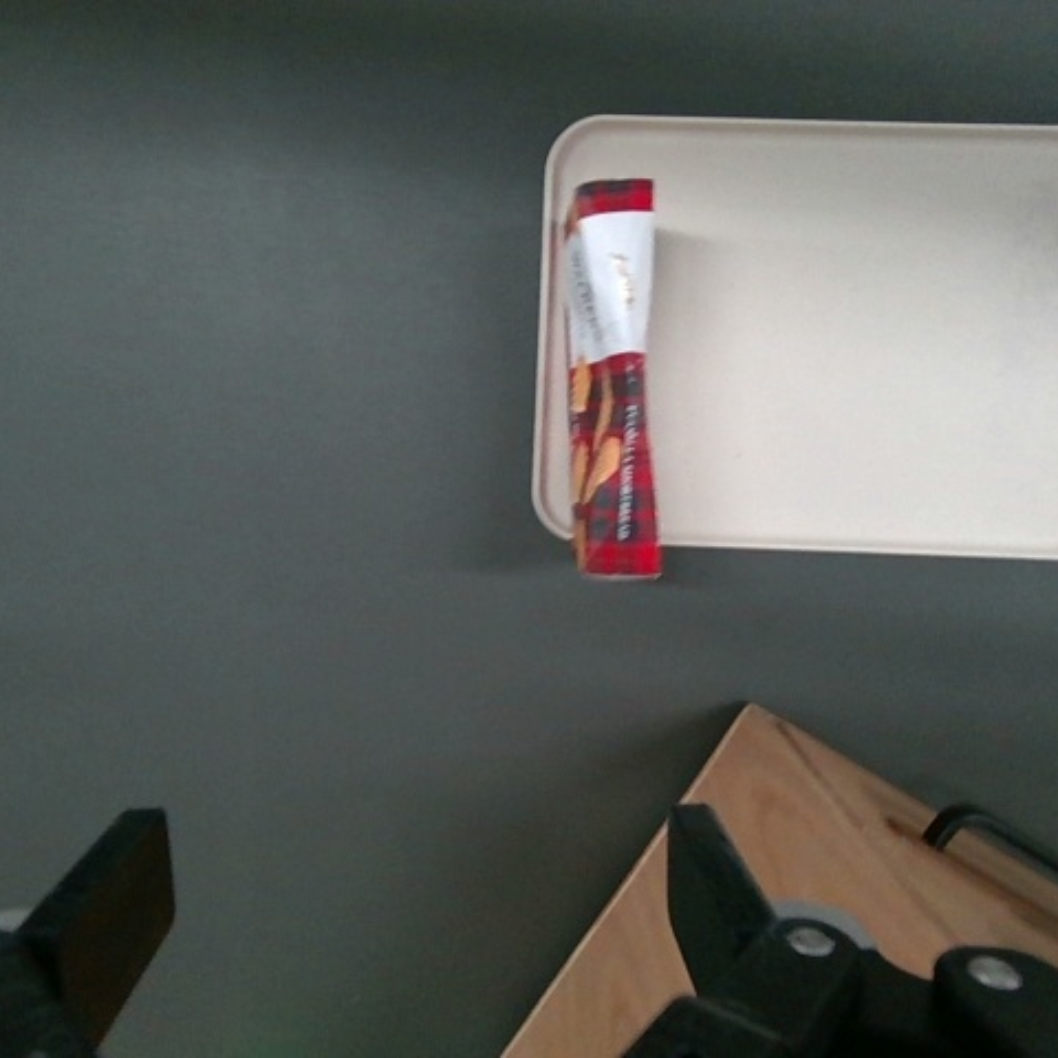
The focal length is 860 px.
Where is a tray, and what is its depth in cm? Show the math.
Location: (902, 309)
Edge pixels: (844, 549), (860, 123)
Apparent size = sqrt((860 - 844)^2 + (549 - 123)^2) = 426 px
Physical size: about 26.6 cm
Depth = focal length * physical size / apparent size = 860 * 26.6 / 426 = 53.7 cm
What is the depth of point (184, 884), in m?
0.641
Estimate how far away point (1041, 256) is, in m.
0.531
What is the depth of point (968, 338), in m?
0.541
